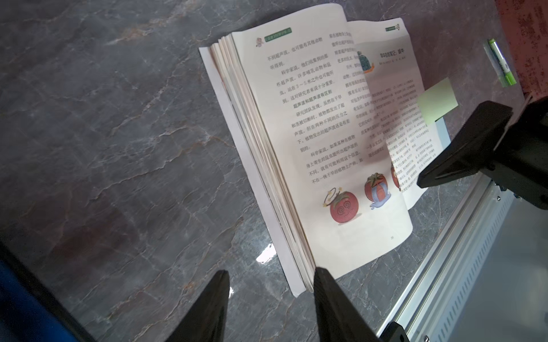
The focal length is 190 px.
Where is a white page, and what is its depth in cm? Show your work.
Position in the image: (345, 245)
Edge pixels: (285, 17), (369, 261)
Span in pixels = √((369 - 285)² + (261 - 17)²) = 258 px
Actual span ≈ 28.1 cm
Distance from the camera = focal length × actual span / span in pixels = 190 × 28.1 / 258 = 20.7 cm
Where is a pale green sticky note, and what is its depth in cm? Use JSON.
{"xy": [434, 107], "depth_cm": 34.9}
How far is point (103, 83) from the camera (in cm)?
15.4
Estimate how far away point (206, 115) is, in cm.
18.5
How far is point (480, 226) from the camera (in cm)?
38.1
